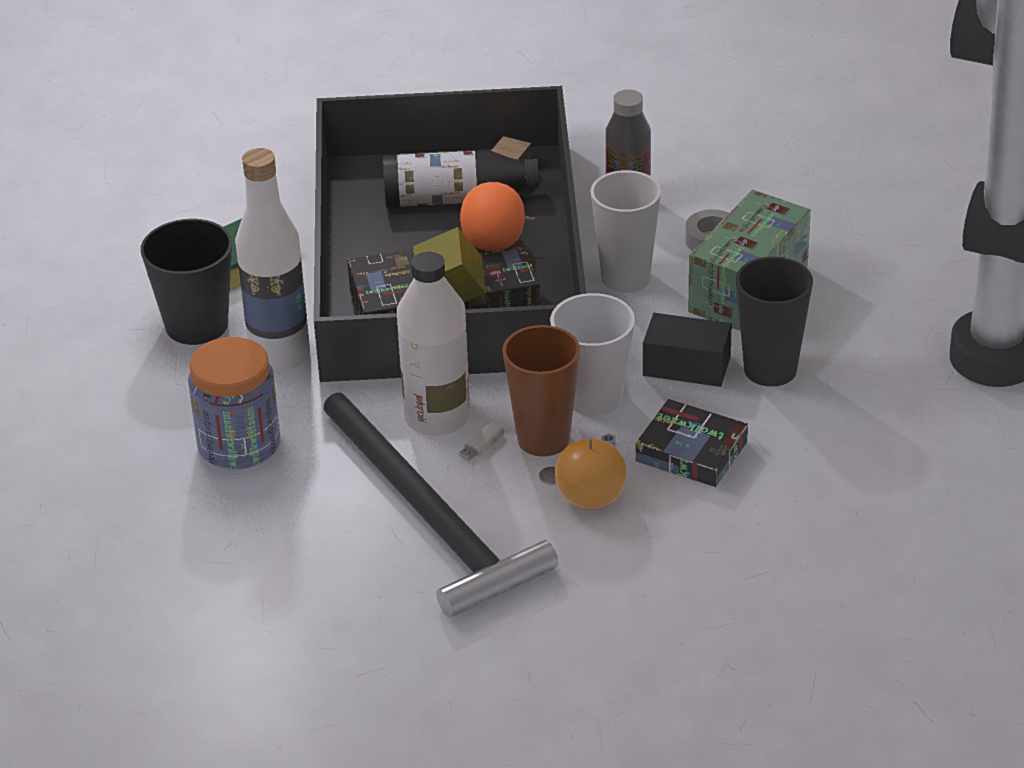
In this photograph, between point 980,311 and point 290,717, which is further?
point 980,311

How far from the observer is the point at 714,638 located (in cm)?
226.8

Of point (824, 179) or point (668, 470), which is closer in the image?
point (668, 470)

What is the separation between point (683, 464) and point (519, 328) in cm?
22.0

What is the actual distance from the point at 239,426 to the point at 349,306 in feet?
0.861

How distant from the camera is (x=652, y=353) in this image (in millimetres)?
2520

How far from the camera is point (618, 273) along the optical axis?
2.625 metres

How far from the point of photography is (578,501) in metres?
2.373

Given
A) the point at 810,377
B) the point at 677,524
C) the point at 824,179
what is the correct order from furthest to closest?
the point at 824,179 → the point at 810,377 → the point at 677,524

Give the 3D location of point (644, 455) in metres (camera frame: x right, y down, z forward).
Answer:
(0.122, 0.066, 2.435)

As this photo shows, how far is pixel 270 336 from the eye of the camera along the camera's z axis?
2536mm

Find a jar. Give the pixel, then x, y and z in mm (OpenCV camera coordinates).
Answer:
(233, 403), at (-252, 18, 2397)

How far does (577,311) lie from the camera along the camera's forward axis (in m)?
2.494

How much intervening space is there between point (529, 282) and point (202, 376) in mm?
366

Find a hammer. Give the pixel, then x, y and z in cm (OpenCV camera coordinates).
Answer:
[442, 519], at (-6.2, 12.1, 235.8)

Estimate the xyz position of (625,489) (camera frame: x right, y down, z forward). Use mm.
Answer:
(104, 96, 2418)

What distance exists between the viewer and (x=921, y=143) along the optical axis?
2828mm

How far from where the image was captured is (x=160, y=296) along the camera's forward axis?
2562 mm

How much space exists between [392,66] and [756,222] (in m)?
0.561
